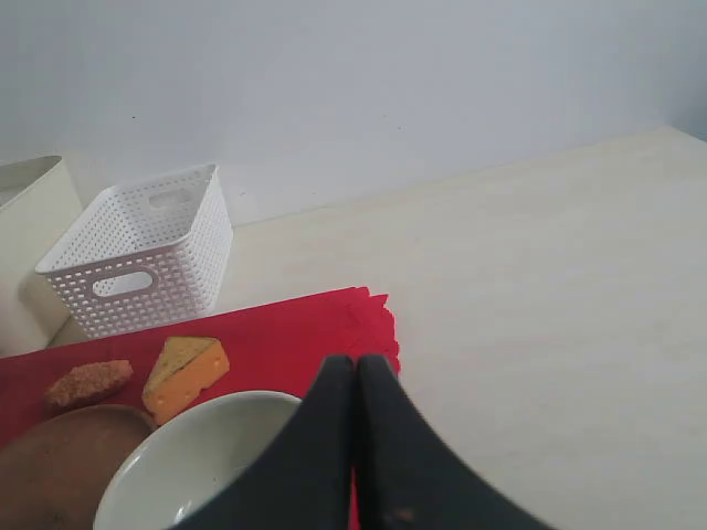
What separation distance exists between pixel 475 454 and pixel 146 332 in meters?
0.313

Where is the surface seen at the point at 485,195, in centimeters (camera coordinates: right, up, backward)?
(15.5, 5.5, -62.7)

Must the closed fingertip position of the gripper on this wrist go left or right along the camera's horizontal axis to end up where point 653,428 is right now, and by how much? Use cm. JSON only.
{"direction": "right", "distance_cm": 17.6}

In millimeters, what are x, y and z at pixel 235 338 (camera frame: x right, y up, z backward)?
(-99, -81, -468)

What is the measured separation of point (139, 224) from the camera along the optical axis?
0.686m

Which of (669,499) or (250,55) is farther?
(250,55)

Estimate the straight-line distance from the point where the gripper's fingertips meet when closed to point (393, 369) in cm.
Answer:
29.1

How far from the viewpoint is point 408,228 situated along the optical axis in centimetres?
59.4

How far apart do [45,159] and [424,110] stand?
17.86 inches

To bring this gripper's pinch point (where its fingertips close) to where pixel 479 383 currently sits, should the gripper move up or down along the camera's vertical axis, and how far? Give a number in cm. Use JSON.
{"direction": "down", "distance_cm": 6.3}

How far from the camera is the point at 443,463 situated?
0.076 meters

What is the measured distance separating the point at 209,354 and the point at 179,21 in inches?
14.74

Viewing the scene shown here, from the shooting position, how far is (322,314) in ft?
1.551

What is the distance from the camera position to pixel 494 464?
0.322m

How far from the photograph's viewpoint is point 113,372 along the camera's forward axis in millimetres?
447

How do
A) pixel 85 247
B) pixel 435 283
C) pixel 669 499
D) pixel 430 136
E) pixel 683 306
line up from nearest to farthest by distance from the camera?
pixel 669 499 < pixel 683 306 < pixel 435 283 < pixel 85 247 < pixel 430 136

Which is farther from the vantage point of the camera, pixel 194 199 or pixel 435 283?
pixel 194 199

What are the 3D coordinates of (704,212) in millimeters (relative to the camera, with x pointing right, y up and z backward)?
(330, 29, -513)

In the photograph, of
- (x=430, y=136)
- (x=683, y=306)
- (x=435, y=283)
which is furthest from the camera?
(x=430, y=136)

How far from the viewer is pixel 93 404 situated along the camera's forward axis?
43.8 centimetres

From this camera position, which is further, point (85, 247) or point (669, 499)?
point (85, 247)

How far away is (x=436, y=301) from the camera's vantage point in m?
0.468

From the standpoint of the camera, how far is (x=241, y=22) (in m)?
0.596

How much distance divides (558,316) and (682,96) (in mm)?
419

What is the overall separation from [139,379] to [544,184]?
18.26 inches

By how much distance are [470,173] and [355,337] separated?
0.331 m

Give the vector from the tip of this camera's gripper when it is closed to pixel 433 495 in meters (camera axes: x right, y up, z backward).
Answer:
(0.009, 0.003, 0.052)
